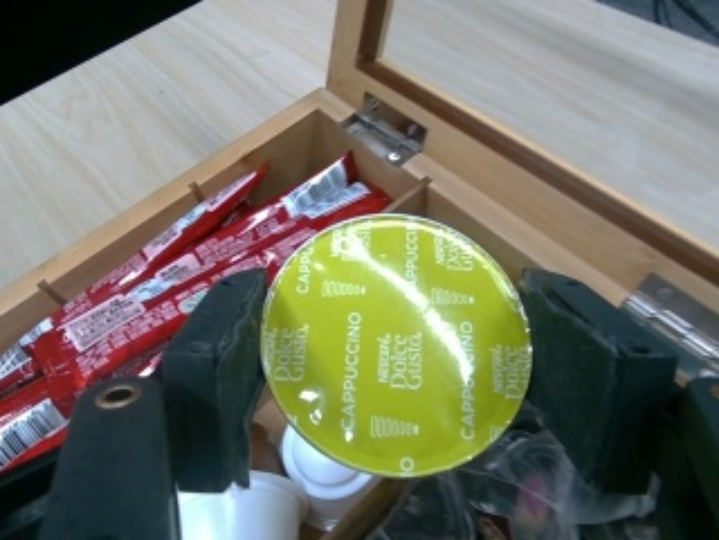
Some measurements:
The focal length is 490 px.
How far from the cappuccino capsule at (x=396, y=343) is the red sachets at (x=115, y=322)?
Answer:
120 millimeters
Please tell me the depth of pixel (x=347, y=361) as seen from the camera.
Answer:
84 millimeters
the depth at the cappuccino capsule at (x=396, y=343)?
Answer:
85 millimeters
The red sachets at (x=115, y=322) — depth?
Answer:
165 millimeters
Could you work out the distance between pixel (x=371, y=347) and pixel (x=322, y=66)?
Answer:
327 millimeters
